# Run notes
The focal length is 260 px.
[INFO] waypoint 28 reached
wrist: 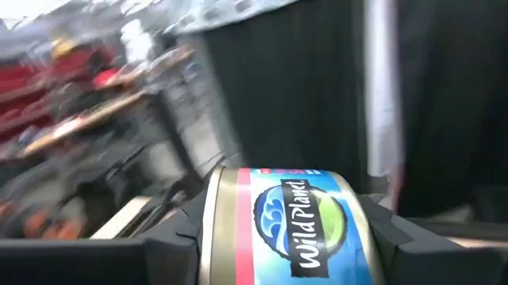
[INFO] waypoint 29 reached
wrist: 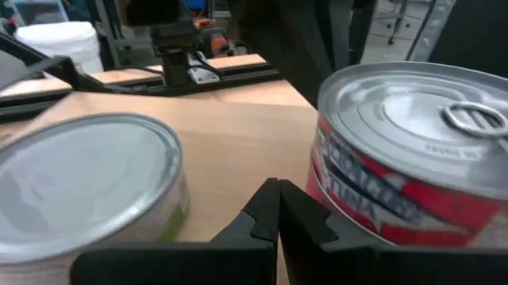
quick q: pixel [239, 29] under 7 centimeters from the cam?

no

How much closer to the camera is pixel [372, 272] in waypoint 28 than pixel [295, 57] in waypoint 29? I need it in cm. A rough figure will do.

7 centimeters

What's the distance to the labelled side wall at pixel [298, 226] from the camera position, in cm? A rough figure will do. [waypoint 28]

7 centimeters

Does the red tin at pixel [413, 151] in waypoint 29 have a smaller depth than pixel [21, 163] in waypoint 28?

yes

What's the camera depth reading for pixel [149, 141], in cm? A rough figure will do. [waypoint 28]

366 centimeters

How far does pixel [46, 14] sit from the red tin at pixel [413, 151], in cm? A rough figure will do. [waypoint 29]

255 centimeters

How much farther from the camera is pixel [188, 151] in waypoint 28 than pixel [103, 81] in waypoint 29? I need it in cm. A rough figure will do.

153 centimeters

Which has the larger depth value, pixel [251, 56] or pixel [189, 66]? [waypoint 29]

pixel [251, 56]

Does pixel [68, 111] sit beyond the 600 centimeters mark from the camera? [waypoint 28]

no

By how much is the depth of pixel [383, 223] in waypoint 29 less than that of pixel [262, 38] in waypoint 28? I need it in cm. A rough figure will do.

112 centimeters

